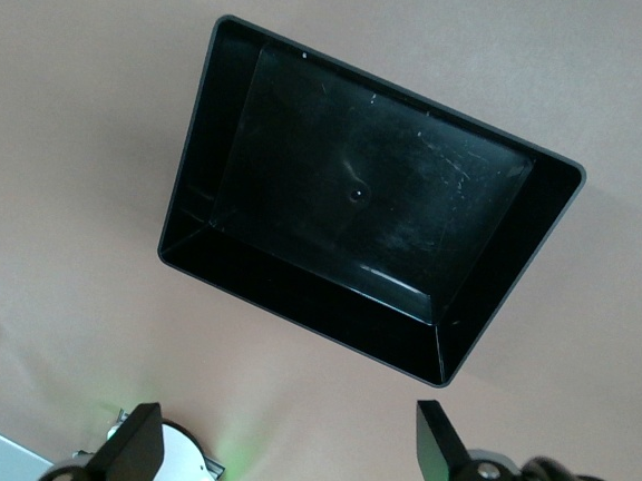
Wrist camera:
How far does the spot at [418, 335] lie from the point of view of this shot? Measure in centimetres. Digits only. 48.5
How far does the spot at [602, 272] lie from the point of view of this shot? Measure in centimetres. Digits only. 45.0
How far does the spot at [177, 381] lie from the point of view of this shot? Measure in centimetres. Digits only. 62.3
How far does the spot at [149, 40] lie from the point of view of this shot? Measure in centimetres. Digits only. 47.2
How far does the spot at [177, 231] lie from the point of view of this shot? Measure in centimetres. Digits only. 45.8
